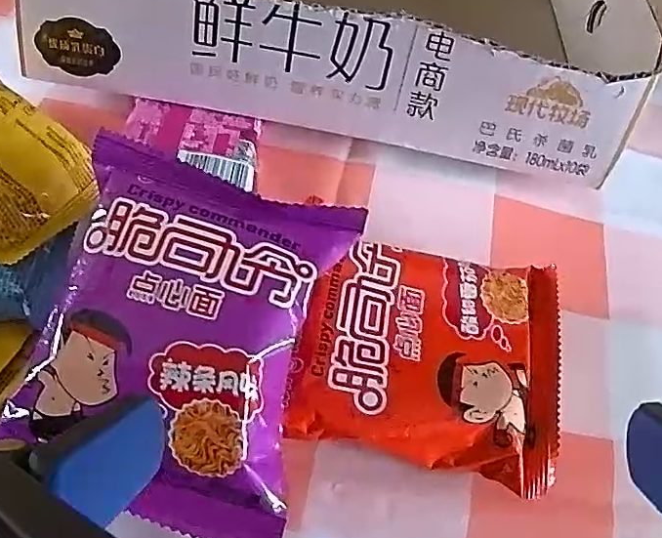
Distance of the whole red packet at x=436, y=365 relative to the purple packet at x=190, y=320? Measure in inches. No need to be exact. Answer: ~3 in
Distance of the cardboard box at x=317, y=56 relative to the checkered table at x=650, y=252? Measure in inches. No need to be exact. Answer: ~7 in
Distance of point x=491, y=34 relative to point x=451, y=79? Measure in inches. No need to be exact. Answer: ~5 in
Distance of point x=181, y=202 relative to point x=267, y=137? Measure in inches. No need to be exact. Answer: ~5 in
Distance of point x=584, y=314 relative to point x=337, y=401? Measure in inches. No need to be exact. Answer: ~5 in
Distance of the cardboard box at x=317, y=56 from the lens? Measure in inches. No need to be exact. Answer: Estimated at 11 in.
